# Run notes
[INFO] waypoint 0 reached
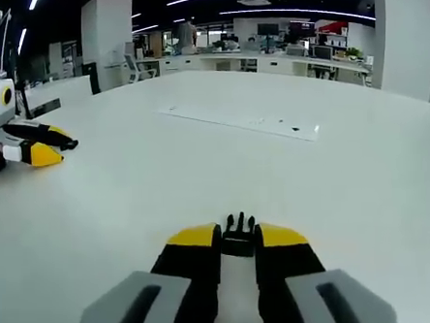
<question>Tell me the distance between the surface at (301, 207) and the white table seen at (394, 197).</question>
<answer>Roughly 8.7 centimetres</answer>
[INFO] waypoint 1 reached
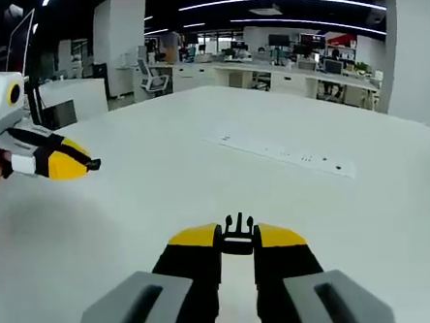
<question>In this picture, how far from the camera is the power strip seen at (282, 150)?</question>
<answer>Roughly 35.9 centimetres</answer>
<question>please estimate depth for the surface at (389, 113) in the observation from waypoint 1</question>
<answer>Roughly 134.3 centimetres</answer>
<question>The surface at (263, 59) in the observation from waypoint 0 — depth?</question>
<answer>Roughly 190.2 centimetres</answer>
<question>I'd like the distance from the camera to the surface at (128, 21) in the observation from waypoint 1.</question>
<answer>Roughly 353.2 centimetres</answer>
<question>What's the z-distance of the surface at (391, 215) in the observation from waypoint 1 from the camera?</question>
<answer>Roughly 18.5 centimetres</answer>
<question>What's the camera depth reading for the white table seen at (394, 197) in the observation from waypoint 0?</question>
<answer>Roughly 11.8 centimetres</answer>
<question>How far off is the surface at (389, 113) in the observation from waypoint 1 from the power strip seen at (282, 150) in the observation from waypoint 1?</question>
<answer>Roughly 182.7 centimetres</answer>
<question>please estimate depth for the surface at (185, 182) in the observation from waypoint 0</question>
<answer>Roughly 17.0 centimetres</answer>
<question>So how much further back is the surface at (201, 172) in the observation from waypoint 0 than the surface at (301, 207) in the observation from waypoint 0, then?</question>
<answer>Roughly 5.0 centimetres</answer>
